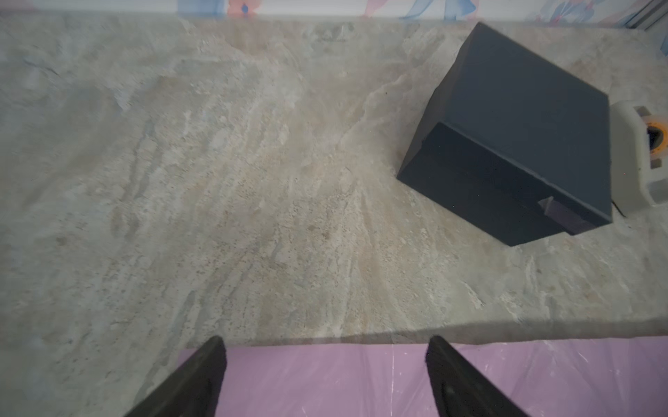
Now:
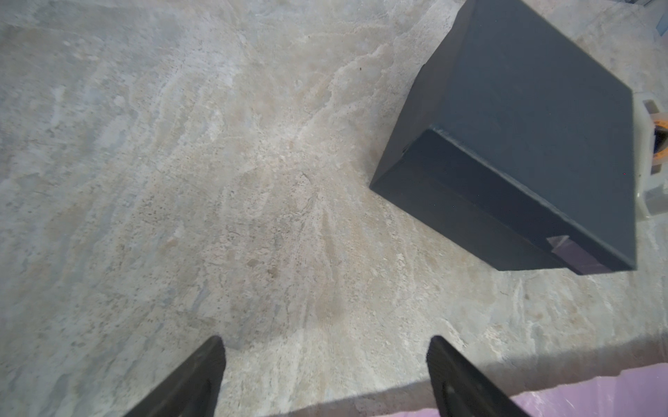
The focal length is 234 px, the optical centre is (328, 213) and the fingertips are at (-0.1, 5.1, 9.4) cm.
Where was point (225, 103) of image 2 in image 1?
[290, 119]
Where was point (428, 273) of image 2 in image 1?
[448, 244]
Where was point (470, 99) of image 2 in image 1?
[469, 103]
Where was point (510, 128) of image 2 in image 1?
[501, 122]
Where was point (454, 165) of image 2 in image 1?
[460, 148]
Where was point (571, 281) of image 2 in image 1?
[582, 261]
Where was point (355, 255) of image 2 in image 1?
[387, 227]
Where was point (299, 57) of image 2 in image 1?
[340, 86]
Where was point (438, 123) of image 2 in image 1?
[446, 118]
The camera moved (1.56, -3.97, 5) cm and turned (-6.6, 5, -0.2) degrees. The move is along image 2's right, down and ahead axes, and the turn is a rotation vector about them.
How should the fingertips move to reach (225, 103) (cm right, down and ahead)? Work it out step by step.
Match in image 1: (290, 119)
Lens distortion: small
Without the rotation = (290, 119) rotated by (6.6, -5, 0.2) degrees = (266, 84)
Parallax in x = 266 − 225 = 41 px
Pixels from centre = 266 − 328 = -62 px
Depth = (focal length × move right − pixels from centre × move ahead) ÷ parallax = (234 × 1.56 − (-62) × 5) ÷ 41 = (365.04 − (-310)) ÷ 41 = 675.04 ÷ 41 = 16.5 cm
Right of the camera ≈ -7.2 cm
Down from the camera ≈ -7.2 cm
From the fingertips = (right, down, depth) − fingertips = (-7.2, -7.2, 16.5) − (-0.1, 5.1, 9.4) = (-7.1, -12.3, 7.1) cm
Would the fingertips close on that exact spot? no
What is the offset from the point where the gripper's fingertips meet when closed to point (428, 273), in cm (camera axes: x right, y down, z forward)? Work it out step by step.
Match in image 1: (448, 244)
Lens distortion: small
Without the rotation = (448, 244) rotated by (6.6, -5, 0.2) degrees = (422, 217)
Parallax in y = 217 − 273 = -56 px
Pixels from centre = 217 − 213 = 4 px
Depth = (focal length × move down − pixels from centre × move ahead) ÷ parallax = (234 × (-3.97) − 4 × 5) ÷ (-56) = (-928.98 − 20) ÷ (-56) = -948.98 ÷ (-56) = 16.9 cm
Right of the camera ≈ 7.2 cm
Down from the camera ≈ 4.0 cm
From the fingertips = (right, down, depth) − fingertips = (7.2, 4.0, 16.9) − (-0.1, 5.1, 9.4) = (7.3, -1.1, 7.5) cm
Would the fingertips close on that exact spot? no
